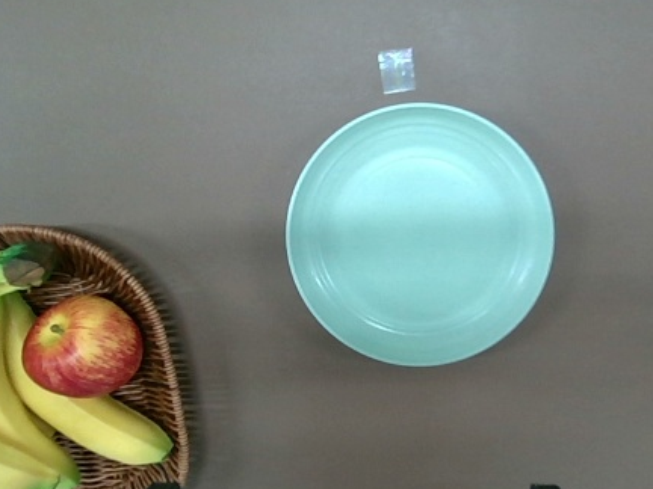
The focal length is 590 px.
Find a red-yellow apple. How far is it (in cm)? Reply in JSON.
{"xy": [82, 344], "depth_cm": 40.2}
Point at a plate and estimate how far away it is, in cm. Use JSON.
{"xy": [422, 219], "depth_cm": 44.8}
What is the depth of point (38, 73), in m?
0.429
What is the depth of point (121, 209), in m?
0.453
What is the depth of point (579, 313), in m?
0.470
